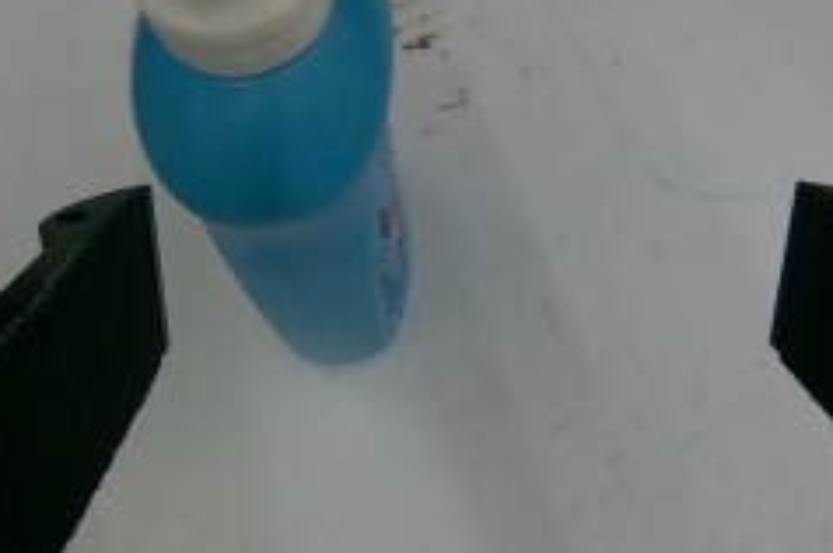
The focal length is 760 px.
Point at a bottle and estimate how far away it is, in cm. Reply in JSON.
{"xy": [285, 141], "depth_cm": 13.5}
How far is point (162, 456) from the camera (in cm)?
27.3
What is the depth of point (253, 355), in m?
0.29
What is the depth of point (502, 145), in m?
0.32
